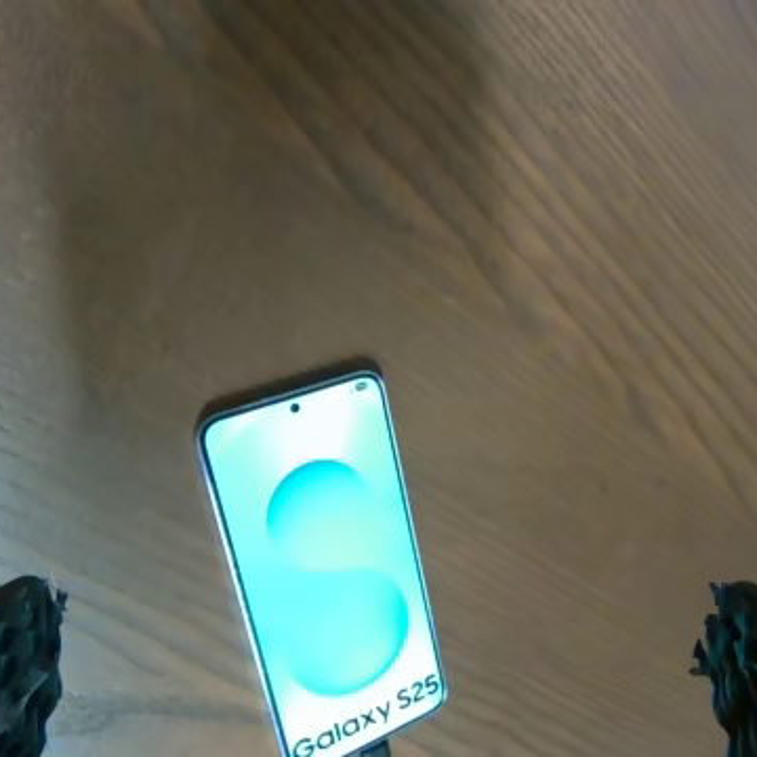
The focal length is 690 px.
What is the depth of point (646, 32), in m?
0.308
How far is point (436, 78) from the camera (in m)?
0.261
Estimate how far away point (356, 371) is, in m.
0.257
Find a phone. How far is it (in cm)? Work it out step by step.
Location: (301, 465)
Edge pixels: (236, 590), (415, 545)
Apparent span = √((415 - 236)² + (590 - 545)²) = 185 px
Physical span ≈ 7.0 cm
Distance from the camera = focal length · physical span / apparent span = 690 · 7.0 / 185 = 26.1 cm
